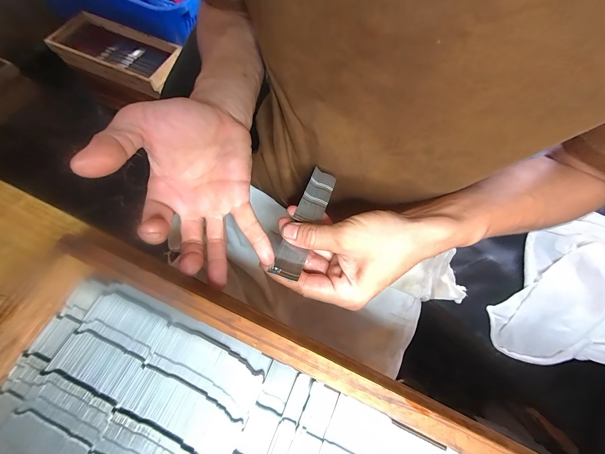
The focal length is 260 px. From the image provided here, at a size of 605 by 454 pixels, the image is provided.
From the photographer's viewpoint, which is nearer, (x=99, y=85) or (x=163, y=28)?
(x=163, y=28)

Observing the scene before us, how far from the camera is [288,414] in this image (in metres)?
0.15

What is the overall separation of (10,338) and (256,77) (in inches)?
12.21

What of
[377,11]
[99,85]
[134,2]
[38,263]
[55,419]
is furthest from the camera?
[99,85]

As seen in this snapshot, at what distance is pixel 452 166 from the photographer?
0.26 meters

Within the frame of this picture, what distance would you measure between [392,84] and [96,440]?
31.6 cm

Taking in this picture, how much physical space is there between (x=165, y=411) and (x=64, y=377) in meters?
0.06

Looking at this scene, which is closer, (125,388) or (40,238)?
(125,388)

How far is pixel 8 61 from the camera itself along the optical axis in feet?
3.78

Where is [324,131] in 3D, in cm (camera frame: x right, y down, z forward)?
(2.5, -11.0, 30.1)

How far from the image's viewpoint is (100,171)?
17.6 cm

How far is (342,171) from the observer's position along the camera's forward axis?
0.32 m

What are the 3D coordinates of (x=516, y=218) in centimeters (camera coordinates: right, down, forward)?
(20.7, -0.8, 25.3)

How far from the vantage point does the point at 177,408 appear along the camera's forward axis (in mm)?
153

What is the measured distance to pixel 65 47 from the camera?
1004 millimetres

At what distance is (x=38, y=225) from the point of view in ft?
0.76

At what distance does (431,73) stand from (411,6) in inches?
1.84

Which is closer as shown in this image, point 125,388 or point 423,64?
point 125,388

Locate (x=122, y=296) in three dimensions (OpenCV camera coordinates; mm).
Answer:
(-120, 46, 175)

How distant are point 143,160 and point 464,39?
1275mm

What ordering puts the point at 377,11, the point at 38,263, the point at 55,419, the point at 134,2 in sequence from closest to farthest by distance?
the point at 55,419, the point at 377,11, the point at 38,263, the point at 134,2

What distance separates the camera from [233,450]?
0.15 metres

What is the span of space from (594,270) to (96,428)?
0.86 metres
